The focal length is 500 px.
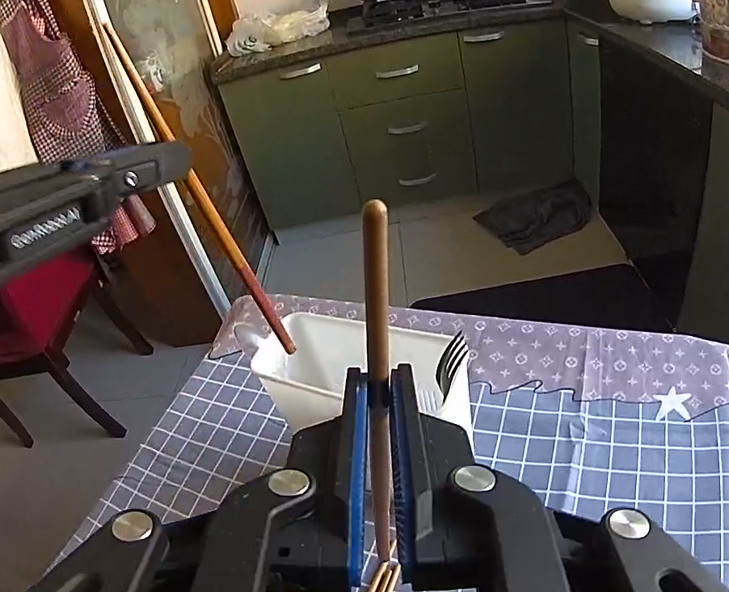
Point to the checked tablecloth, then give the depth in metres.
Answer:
(577,460), 0.387 metres

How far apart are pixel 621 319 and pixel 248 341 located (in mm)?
1186

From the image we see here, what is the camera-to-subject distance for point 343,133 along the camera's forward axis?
178.2 cm

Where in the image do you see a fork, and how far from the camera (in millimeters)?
(453, 357), 311 millimeters

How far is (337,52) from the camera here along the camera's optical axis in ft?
5.150

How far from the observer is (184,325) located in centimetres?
168.2

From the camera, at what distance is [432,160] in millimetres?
1855

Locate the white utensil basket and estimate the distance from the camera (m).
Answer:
(326, 351), 0.380 m

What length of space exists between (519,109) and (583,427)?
157.0cm

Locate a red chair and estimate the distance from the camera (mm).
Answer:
(52, 315), 1273 mm

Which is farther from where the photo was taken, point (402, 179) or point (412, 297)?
point (402, 179)

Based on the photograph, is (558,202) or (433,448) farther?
(558,202)

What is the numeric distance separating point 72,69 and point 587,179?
178.8cm

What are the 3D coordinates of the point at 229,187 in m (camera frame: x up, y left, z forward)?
(0.393, 0.495, 1.754)

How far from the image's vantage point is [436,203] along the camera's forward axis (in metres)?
2.009

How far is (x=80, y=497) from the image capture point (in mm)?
1316

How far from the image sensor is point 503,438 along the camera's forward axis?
42.9 cm

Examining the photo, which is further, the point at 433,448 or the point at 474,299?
the point at 474,299

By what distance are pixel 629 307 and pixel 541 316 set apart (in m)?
0.286

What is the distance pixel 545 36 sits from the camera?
150.2 centimetres

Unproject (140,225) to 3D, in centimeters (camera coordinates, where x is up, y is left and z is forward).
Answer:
(20.5, 67.7, 138.5)
